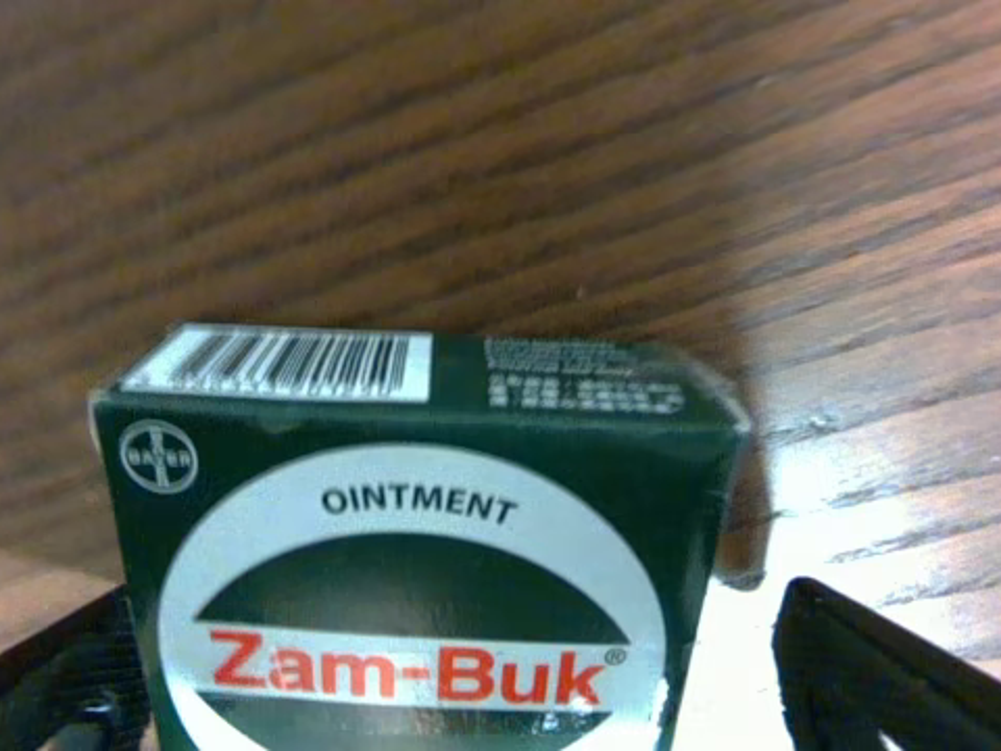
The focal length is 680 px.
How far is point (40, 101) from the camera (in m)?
0.08
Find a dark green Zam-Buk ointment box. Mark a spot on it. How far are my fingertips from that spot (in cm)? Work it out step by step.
Where the fingertips would meet: at (447, 616), depth ≈ 9.5 cm
Dark green Zam-Buk ointment box: at (422, 503), depth ≈ 6.4 cm
Ahead = object depth − fingertip depth = 6.4 − 9.5 = -3.1 cm
Right of the fingertips ≈ -0.2 cm
Down from the fingertips ≈ -2.2 cm
Straight-line distance = √(ahead² + right² + down²) = √((-3.1)² + (-0.2)² + (-2.2)²) = 3.8 cm
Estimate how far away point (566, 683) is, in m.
0.07
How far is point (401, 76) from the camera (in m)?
0.08
